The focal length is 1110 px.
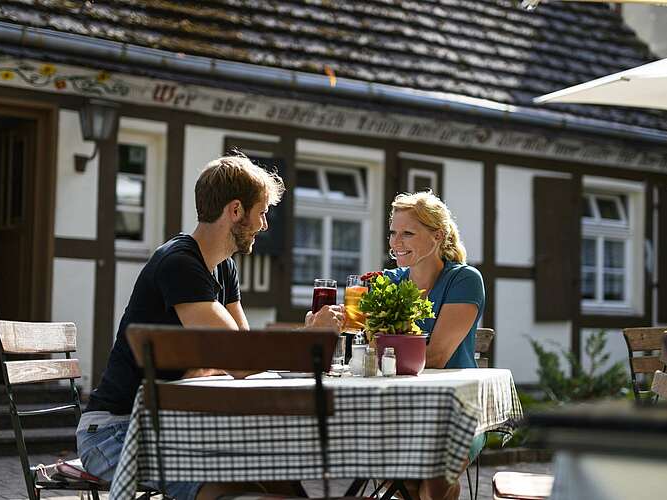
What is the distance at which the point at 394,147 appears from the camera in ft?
36.1

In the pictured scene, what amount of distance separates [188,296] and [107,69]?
18.5ft

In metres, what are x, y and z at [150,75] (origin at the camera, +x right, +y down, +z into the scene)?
(-1.48, -1.41, 9.05)

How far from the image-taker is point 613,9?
1415 cm

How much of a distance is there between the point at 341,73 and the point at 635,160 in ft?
13.9

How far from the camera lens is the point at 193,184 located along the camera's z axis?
978cm

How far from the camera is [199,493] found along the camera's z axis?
3219 millimetres

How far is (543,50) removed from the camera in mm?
12396

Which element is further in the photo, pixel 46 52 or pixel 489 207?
pixel 489 207

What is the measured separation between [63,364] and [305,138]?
6181 millimetres

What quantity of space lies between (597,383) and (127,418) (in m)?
6.49

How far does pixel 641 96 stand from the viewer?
6.18 meters

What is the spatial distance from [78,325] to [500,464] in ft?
11.6

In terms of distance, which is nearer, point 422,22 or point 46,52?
point 46,52

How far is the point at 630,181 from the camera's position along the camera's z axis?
12.9m

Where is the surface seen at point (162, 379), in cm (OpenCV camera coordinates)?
(-56, 43, 369)

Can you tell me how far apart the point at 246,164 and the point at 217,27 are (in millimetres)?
6254

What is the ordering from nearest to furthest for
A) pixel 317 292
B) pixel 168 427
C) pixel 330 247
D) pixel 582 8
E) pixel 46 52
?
pixel 168 427 < pixel 317 292 < pixel 46 52 < pixel 330 247 < pixel 582 8

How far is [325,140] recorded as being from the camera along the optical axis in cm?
1053

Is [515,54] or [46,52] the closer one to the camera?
[46,52]

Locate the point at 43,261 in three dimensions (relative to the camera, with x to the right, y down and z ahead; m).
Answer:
(-2.34, 0.09, 9.02)

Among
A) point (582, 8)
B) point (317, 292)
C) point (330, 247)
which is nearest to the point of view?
point (317, 292)

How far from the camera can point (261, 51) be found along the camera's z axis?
9998mm
